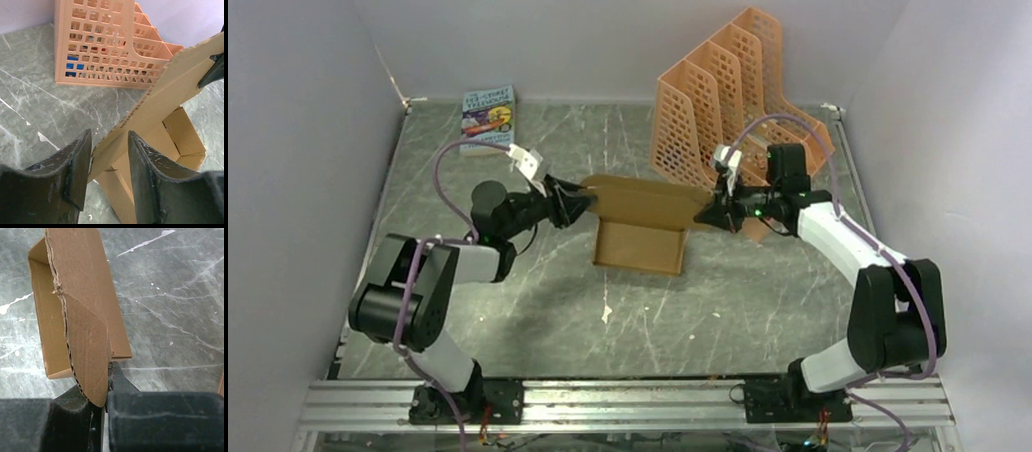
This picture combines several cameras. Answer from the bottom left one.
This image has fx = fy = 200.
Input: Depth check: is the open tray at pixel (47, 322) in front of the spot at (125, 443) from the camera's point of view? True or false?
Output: false
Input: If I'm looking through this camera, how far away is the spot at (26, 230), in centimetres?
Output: It's about 35.6 centimetres away.
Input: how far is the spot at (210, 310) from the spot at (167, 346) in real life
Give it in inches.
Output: It comes to 3.1 inches.
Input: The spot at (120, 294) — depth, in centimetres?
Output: I'd say 30.0 centimetres.
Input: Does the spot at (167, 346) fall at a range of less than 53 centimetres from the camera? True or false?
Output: true
